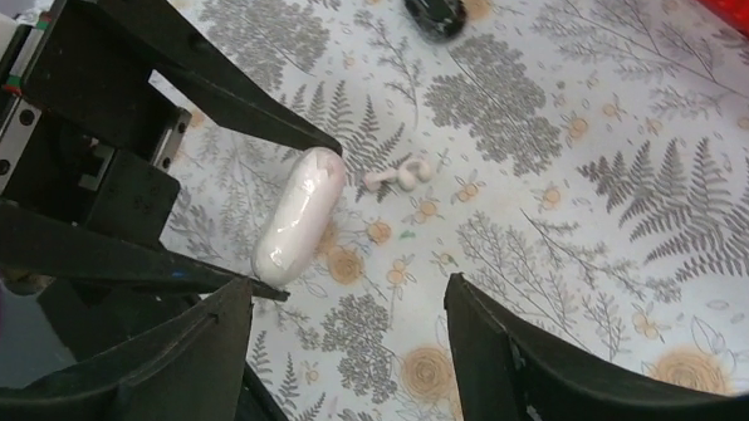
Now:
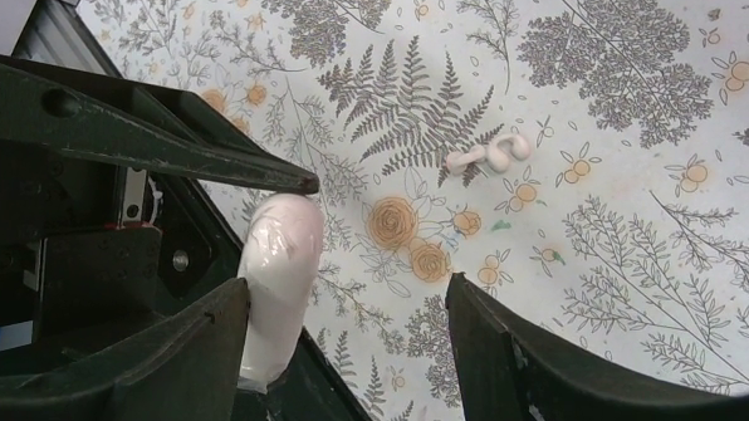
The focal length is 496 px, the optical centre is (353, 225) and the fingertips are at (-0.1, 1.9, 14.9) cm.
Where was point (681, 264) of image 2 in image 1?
[543, 264]
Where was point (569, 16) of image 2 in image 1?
[463, 77]
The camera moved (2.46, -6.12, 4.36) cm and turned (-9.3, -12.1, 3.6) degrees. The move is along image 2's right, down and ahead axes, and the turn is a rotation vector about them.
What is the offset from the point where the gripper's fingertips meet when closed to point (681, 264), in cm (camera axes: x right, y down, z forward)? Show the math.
Match in image 1: (543, 264)
Lens distortion: small
Corrected for the turn = (543, 264) rotated by (9.3, 12.1, -3.6) degrees = (676, 166)
Disparity in y = 166 - 264 = -98 px
Pixels from centre = 166 - 225 = -59 px
Depth = (focal length * move down - pixels from centre * move ahead) / disparity = (496 * (-6.12) - (-59) * 4.36) / (-98) = (-3035.52 - (-257.24)) / (-98) = -2778.28 / (-98) = 28.3 cm
Right of the camera ≈ 19.0 cm
Down from the camera ≈ 2.3 cm
Offset = (right, down, depth) - fingertips = (19.0, 2.3, 28.3) - (-0.1, 1.9, 14.9) = (19.1, 0.4, 13.4) cm
If I closed now, would that point be between the fingertips? no
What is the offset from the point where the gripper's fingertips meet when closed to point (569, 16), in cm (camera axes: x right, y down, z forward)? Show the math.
Match in image 1: (463, 77)
Lens distortion: small
Corrected for the turn = (463, 77) rotated by (9.3, 12.1, -3.6) degrees = (579, -43)
Disparity in y = -43 - 16 = -59 px
Pixels from centre = -43 - 225 = -268 px
Depth = (focal length * move down - pixels from centre * move ahead) / disparity = (496 * (-6.12) - (-268) * 4.36) / (-59) = (-3035.52 - (-1168.48)) / (-59) = -1867.04 / (-59) = 31.6 cm
Right of the camera ≈ 14.0 cm
Down from the camera ≈ -13.5 cm
Offset = (right, down, depth) - fingertips = (14.0, -13.5, 31.6) - (-0.1, 1.9, 14.9) = (14.1, -15.4, 16.7) cm
If I closed now, would that point be between the fingertips? no
